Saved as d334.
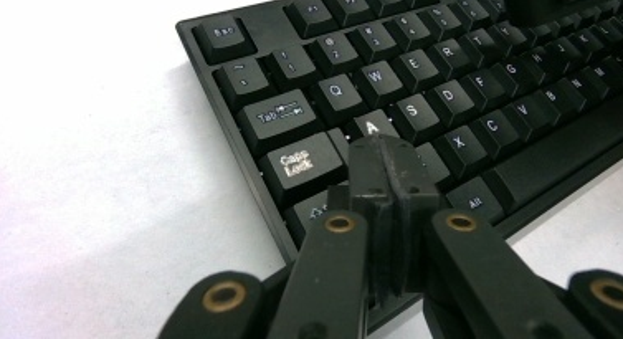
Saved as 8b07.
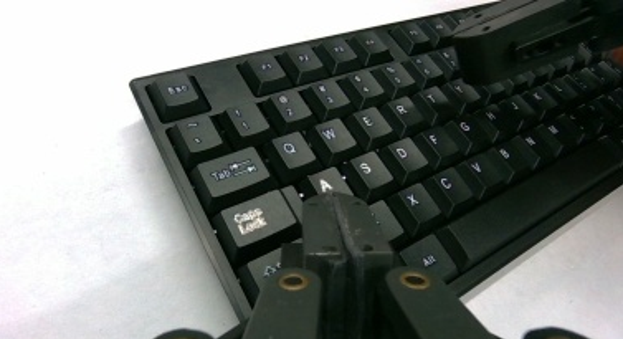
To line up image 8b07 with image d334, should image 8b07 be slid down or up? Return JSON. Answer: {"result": "up"}
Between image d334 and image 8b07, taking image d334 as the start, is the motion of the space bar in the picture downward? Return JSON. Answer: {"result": "yes"}
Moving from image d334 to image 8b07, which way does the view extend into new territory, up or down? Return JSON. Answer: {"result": "up"}
